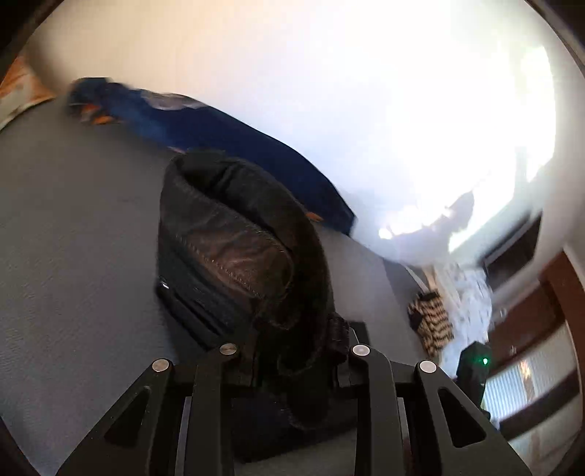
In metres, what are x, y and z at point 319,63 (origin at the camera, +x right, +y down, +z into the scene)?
(0.057, -0.387, 0.358)

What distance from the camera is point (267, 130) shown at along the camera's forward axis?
1.518 feet

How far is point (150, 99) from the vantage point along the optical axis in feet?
0.964

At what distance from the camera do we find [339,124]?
476 mm

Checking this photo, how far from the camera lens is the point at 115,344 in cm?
15.3

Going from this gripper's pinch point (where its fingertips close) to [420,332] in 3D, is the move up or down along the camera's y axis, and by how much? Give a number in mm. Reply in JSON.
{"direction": "down", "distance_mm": 305}

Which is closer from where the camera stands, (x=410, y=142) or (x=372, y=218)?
(x=410, y=142)

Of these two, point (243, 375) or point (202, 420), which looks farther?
point (243, 375)

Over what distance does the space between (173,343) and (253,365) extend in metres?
0.171

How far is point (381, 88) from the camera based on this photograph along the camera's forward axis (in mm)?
404

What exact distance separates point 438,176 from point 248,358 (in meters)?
0.787

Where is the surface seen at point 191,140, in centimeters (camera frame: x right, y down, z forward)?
(-18.7, -19.9, 35.6)

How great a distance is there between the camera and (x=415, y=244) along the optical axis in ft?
2.824

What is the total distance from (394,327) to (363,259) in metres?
0.238

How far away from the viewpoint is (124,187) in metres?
0.262

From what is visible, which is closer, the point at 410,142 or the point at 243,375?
the point at 243,375

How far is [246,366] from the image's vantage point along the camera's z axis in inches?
2.87

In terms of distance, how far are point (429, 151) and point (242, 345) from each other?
0.705m

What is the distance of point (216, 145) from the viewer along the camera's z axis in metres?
0.381

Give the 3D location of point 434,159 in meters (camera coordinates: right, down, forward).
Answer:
(0.441, -0.274, 0.561)

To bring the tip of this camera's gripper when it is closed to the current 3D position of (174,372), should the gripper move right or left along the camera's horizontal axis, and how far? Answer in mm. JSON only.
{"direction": "left", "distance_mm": 42}

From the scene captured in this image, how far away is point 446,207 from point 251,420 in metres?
0.906

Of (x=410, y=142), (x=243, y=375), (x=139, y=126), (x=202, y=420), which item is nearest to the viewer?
(x=202, y=420)

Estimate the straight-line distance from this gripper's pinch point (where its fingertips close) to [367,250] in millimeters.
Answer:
694

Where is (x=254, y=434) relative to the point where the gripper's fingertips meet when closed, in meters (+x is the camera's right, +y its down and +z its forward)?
(-0.040, 0.165, 0.048)

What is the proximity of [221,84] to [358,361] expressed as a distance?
20.20 inches

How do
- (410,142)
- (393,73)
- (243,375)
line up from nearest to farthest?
1. (243,375)
2. (393,73)
3. (410,142)
